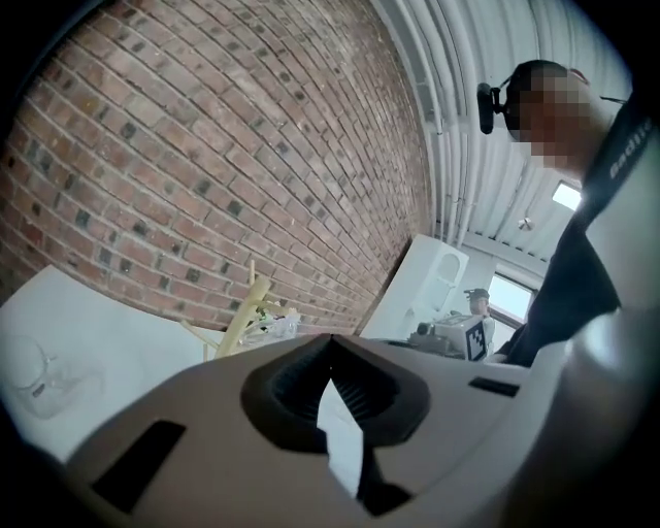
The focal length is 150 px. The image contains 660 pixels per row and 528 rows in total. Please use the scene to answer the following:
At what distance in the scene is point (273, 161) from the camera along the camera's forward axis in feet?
1.380

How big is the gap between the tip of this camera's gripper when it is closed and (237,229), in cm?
45.2

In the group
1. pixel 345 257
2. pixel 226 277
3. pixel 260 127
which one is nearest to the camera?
pixel 260 127

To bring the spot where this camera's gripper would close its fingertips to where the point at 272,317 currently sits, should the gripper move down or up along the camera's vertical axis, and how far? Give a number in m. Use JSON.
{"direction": "down", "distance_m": 0.153}

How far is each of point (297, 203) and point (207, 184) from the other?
0.969ft

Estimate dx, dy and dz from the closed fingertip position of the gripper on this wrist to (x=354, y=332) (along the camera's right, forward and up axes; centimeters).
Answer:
(21.8, 127.1, -63.5)

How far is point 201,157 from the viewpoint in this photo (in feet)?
0.934

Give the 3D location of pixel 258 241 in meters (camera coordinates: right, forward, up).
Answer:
(-0.238, 0.487, 0.060)

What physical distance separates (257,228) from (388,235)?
0.944 meters

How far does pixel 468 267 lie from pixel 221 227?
9.900 ft

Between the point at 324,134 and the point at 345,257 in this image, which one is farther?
the point at 345,257

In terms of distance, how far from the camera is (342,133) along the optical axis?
0.538 meters

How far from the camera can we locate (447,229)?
203.9 cm

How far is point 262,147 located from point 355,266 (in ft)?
2.540

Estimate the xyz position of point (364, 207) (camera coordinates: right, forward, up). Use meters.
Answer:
(0.185, 0.807, 0.282)

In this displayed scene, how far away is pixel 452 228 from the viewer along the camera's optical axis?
5.940ft

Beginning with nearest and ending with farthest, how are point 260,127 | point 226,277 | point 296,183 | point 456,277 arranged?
point 260,127, point 226,277, point 296,183, point 456,277

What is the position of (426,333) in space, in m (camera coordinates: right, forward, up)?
(0.144, 0.199, -0.111)

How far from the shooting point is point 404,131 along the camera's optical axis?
0.824m

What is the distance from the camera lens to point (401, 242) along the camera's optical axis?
1371 mm

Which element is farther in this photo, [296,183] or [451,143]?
[451,143]

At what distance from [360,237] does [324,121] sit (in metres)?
0.603

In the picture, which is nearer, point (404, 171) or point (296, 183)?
point (296, 183)

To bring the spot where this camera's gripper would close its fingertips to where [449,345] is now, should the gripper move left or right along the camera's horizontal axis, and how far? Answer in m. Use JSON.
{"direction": "right", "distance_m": 0.147}

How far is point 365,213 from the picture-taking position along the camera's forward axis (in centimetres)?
83.8

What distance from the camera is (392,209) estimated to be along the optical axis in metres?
1.039

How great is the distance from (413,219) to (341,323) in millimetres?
1168
